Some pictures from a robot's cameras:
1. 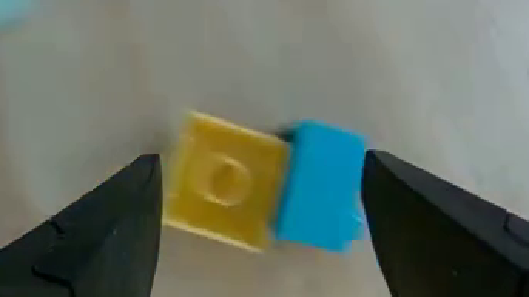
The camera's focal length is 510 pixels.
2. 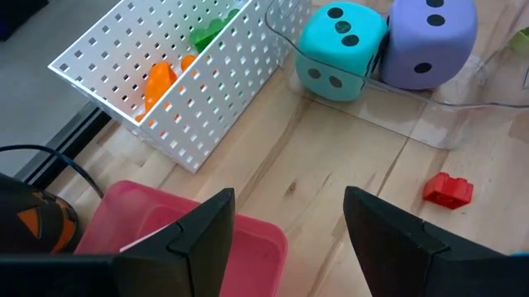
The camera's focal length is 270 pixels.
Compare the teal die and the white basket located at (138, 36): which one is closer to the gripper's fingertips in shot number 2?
the teal die
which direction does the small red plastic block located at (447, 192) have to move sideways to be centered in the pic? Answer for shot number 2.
left
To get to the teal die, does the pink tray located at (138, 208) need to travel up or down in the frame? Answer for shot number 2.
up
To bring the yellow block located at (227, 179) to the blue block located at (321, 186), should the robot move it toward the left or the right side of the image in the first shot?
right
